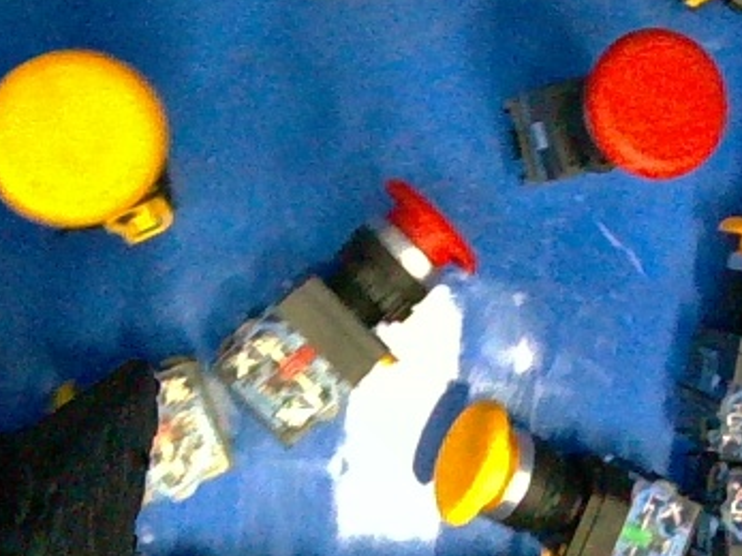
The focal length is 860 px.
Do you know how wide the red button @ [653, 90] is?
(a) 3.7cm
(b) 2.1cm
a
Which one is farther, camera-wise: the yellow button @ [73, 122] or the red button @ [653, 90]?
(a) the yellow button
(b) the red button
b
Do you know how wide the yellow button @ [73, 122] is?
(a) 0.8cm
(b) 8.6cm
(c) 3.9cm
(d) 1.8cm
c
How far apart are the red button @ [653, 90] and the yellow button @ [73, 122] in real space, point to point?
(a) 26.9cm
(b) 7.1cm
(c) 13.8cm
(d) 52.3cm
c
